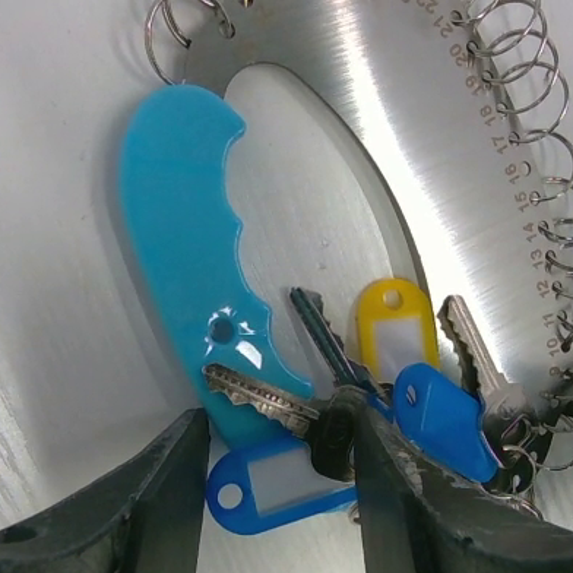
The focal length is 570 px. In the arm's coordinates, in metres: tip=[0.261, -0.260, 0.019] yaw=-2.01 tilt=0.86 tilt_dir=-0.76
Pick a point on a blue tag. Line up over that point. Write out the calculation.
Blue tag: at (436, 414)
Going straight down, the gripper lands at: (279, 420)
Offset right in the picture ≈ 0.042 m
Offset up in the picture ≈ 0.000 m
Picture right, in the arm's axes = (cos(yaw), sin(yaw)) = (cos(-2.01), sin(-2.01)) = (-0.425, -0.905)
Picture up, in the arm's axes = (-sin(yaw), cos(yaw)) = (0.905, -0.425)
Move = offset right × picture right + offset up × picture up = 0.042 × (-0.425, -0.905) + 0.000 × (0.905, -0.425) = (-0.018, -0.038) m
New position = tip + move = (0.261, -0.260) + (-0.018, -0.038) = (0.243, -0.298) m
Length of the move = √((-0.018)² + (-0.038)²) = 0.042 m
Lined up already (within 0.02 m)? 0.042 ≥ 0.02, so no
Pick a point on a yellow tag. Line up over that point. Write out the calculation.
Yellow tag: at (393, 310)
Going straight down, the gripper lands at: (279, 420)
Offset right in the picture ≈ 0.036 m
Offset up in the picture ≈ 0.028 m
Picture right, in the arm's axes = (cos(yaw), sin(yaw)) = (cos(-2.01), sin(-2.01)) = (-0.425, -0.905)
Picture up, in the arm's axes = (-sin(yaw), cos(yaw)) = (0.905, -0.425)
Move = offset right × picture right + offset up × picture up = 0.036 × (-0.425, -0.905) + 0.028 × (0.905, -0.425) = (0.010, -0.044) m
New position = tip + move = (0.261, -0.260) + (0.010, -0.044) = (0.271, -0.304) m
Length of the move = √(0.010² + (-0.044)²) = 0.045 m
Lined up already (within 0.02 m)? 0.045 ≥ 0.02, so no
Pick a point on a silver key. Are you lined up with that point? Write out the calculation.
Silver key: at (507, 407)
Going straight down, the gripper lands at: (279, 420)
Offset right in the picture ≈ 0.074 m
Offset up in the picture ≈ -0.002 m
Picture right, in the arm's axes = (cos(yaw), sin(yaw)) = (cos(-2.01), sin(-2.01)) = (-0.425, -0.905)
Picture up, in the arm's axes = (-sin(yaw), cos(yaw)) = (0.905, -0.425)
Move = offset right × picture right + offset up × picture up = 0.074 × (-0.425, -0.905) + (-0.002) × (0.905, -0.425) = (-0.033, -0.066) m
New position = tip + move = (0.261, -0.260) + (-0.033, -0.066) = (0.228, -0.326) m
Length of the move = √((-0.033)² + (-0.066)²) = 0.074 m
Lined up (within 0.02 m)? 0.074 ≥ 0.02, so no
